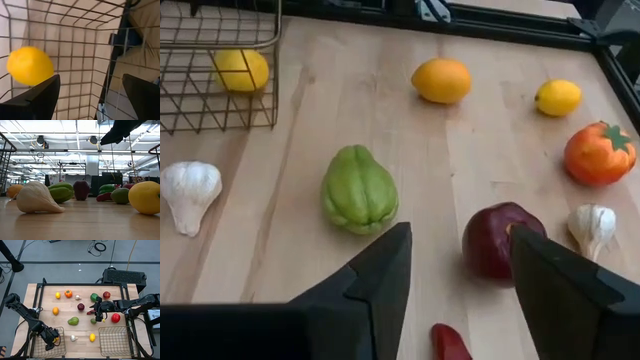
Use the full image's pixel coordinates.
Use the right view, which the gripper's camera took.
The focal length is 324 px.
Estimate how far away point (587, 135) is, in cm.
38.7
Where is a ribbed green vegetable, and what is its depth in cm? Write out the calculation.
Position in the image: (358, 188)
Edges: (328, 218), (384, 169)
Size in the image = sqrt((384 - 328)**2 + (218 - 169)**2) = 74 px
Physical size ~ 6.8 cm
Depth = focal length * physical size / size in the image = 324 * 6.8 / 74 = 29.8 cm
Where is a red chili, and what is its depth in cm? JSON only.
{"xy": [450, 343], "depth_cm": 26.0}
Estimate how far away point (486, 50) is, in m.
0.561
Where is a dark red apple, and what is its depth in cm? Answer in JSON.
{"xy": [495, 240], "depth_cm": 26.1}
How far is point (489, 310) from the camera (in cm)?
30.2
